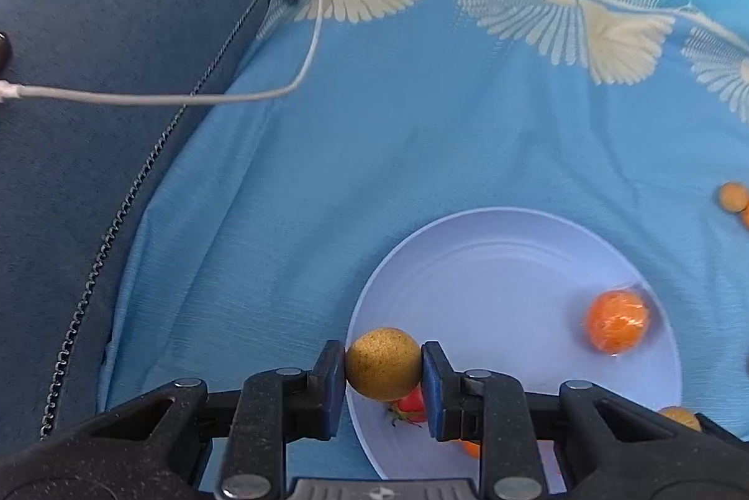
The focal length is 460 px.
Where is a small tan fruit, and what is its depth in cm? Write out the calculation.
Pixel: (385, 356)
Opposite edges: (383, 328), (383, 401)
Apparent span = 401 - 328 = 73 px
Actual span ~ 2.3 cm
Depth = focal length * actual span / apparent span = 460 * 2.3 / 73 = 14.5 cm
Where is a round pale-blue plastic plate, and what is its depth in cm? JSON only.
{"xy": [503, 286], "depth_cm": 26.4}
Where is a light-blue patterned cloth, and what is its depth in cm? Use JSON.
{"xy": [603, 101], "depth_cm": 36.6}
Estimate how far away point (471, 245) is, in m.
0.270
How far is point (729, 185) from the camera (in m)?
0.311
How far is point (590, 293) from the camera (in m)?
0.263
